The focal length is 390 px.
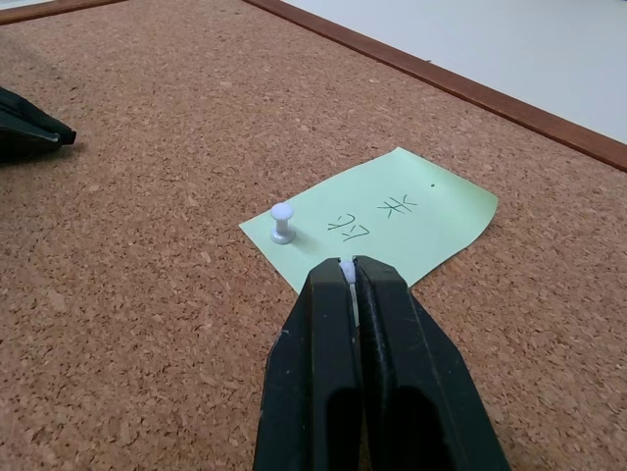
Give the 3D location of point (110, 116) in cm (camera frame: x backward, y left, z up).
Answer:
(-16.5, 8.6, 5.3)

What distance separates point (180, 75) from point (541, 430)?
0.204 metres

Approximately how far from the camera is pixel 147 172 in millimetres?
141

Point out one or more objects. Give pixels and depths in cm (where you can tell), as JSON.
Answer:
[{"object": "green note", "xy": [377, 224], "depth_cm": 12.7}, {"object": "white pushpin", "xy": [345, 266]}]

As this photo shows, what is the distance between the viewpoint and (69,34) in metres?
0.222

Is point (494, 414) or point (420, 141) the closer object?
point (494, 414)

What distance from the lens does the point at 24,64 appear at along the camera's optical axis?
0.195 meters

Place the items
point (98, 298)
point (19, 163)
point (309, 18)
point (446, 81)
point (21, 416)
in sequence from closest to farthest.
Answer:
1. point (21, 416)
2. point (98, 298)
3. point (19, 163)
4. point (446, 81)
5. point (309, 18)

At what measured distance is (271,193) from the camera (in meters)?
0.136

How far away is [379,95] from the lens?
0.617 ft

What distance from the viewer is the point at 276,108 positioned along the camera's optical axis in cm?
17.5

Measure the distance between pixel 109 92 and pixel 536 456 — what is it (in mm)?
209

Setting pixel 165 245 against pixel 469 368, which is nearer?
pixel 469 368

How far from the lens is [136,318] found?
101mm

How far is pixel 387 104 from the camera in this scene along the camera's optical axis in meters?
0.182

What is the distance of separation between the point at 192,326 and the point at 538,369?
0.292 feet

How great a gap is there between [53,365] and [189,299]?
0.115ft

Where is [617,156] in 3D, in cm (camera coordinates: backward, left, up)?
(-15.8, -13.1, 3.4)
